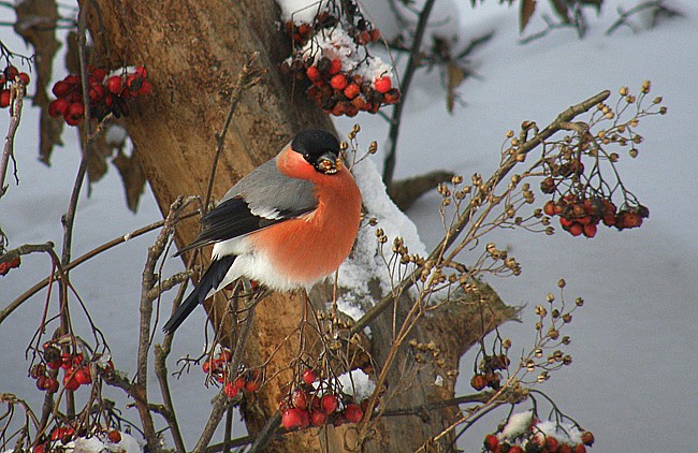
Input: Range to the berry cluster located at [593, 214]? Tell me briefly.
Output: Around 766 millimetres.
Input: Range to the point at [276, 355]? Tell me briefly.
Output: Around 879 millimetres.
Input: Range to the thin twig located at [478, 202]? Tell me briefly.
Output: Around 683 millimetres.
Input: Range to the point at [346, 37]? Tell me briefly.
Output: Around 863 millimetres.
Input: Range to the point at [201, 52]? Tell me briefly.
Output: Around 883 millimetres.
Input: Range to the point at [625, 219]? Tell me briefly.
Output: Around 779 millimetres.
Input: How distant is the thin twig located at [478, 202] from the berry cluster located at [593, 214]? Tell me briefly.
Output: Close to 115 millimetres.
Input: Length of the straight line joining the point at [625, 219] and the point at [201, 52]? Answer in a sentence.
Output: They're about 318 millimetres apart.
